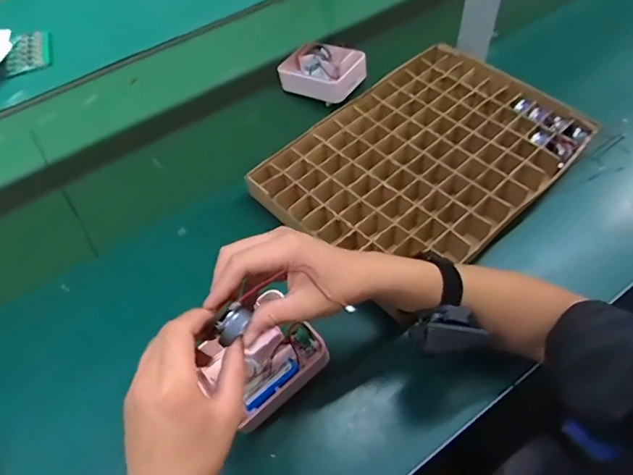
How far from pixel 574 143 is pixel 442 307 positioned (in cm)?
38.1

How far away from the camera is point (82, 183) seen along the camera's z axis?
0.708m

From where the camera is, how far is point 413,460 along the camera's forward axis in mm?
509

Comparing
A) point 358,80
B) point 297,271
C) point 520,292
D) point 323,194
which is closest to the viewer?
point 297,271

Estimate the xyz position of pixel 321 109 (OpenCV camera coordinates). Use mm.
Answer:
(9, -215, 790)

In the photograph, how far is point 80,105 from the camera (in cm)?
78.0

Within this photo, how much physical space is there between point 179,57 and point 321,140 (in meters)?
0.637

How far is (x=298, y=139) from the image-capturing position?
0.685 metres

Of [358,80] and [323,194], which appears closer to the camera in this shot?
[323,194]

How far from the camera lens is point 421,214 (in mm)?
592

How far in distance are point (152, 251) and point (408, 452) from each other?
0.404 meters

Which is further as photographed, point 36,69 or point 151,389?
point 36,69

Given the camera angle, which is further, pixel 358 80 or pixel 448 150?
pixel 358 80

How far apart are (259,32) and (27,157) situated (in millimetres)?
631

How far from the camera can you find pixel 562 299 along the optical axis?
1.497 feet

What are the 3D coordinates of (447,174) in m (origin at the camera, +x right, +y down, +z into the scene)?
(0.182, -0.087, 0.652)

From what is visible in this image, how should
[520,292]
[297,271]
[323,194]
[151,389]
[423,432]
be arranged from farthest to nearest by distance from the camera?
[323,194] → [423,432] → [520,292] → [297,271] → [151,389]

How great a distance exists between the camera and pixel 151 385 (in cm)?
32.7

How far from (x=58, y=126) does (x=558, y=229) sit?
788mm

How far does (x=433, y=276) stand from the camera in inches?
16.89

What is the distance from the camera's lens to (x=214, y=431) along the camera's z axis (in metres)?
0.333

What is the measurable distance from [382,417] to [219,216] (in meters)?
0.340

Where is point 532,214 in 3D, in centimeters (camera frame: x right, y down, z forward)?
(29.4, -3.1, 63.8)
